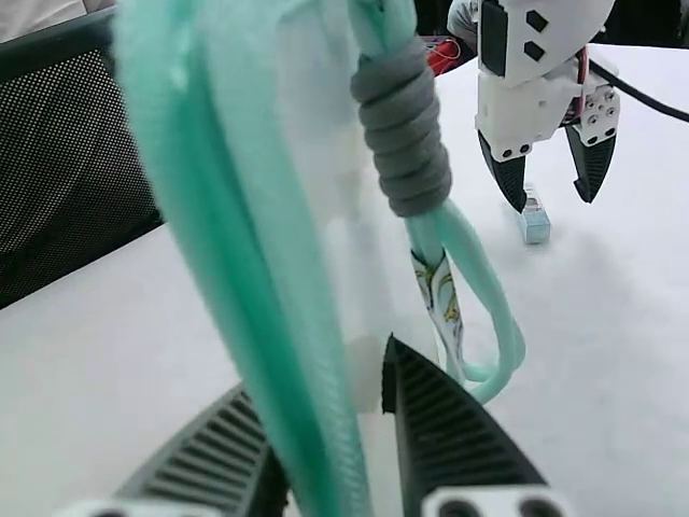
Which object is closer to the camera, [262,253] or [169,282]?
[262,253]

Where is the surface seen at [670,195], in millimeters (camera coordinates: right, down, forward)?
(203, -41, 305)

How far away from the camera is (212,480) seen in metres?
0.083

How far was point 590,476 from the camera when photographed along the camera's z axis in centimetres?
19.8

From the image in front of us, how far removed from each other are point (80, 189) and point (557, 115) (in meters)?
0.517

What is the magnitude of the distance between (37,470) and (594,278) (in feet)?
1.106

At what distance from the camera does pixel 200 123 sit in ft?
0.223

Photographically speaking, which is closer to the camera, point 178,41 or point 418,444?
point 178,41

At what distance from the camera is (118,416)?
29.5 cm

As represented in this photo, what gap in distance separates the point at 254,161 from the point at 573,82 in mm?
243

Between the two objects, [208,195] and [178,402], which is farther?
[178,402]

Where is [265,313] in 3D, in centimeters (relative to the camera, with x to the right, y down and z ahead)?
(-1.3, 0.9, 8.1)

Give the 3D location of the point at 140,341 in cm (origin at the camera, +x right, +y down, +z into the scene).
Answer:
(-14.3, 5.7, 34.2)

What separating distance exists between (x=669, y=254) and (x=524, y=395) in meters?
0.123

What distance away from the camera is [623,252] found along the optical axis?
0.920ft

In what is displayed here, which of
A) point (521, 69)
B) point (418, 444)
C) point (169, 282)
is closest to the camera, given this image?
point (418, 444)

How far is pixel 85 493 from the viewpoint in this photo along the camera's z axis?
0.260 meters

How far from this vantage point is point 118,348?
1.125 ft

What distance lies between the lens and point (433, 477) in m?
0.082

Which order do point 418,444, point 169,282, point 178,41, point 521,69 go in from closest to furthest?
1. point 178,41
2. point 418,444
3. point 521,69
4. point 169,282

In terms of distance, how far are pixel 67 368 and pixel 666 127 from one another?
0.463m

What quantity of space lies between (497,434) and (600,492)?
0.136m

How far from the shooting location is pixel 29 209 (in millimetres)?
544
